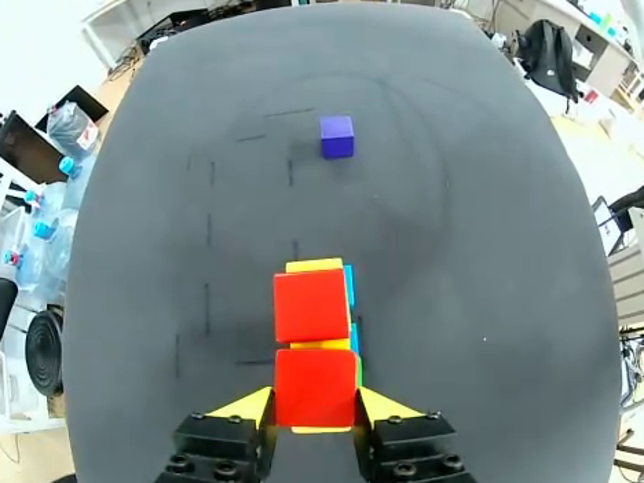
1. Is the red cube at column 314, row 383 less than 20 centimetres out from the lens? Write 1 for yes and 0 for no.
1
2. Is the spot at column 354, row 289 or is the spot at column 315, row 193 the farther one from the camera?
the spot at column 315, row 193
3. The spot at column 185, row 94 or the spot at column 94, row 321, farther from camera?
the spot at column 185, row 94
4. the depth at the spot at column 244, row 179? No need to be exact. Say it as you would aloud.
twenty-nine centimetres
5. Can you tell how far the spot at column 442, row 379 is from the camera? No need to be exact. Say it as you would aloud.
twenty centimetres
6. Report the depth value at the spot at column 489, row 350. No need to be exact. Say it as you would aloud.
twenty-one centimetres
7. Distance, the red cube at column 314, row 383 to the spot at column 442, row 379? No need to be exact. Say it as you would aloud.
sixteen centimetres
